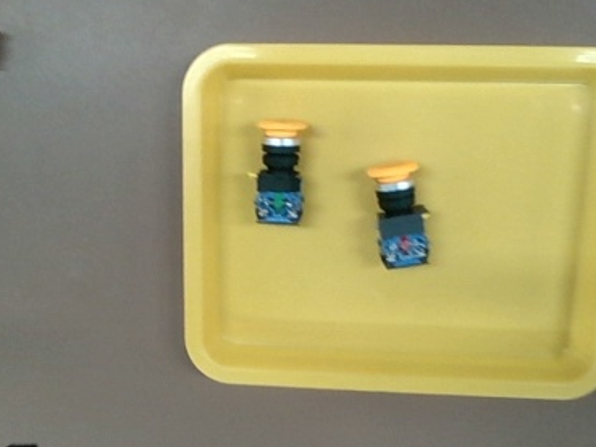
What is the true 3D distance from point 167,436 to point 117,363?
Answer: 0.079 metres.
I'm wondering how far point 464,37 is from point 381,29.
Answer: 0.061 metres.
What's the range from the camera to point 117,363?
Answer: 0.533 metres.
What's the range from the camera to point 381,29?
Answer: 0.476 metres.
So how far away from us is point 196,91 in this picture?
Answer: 0.462 metres.
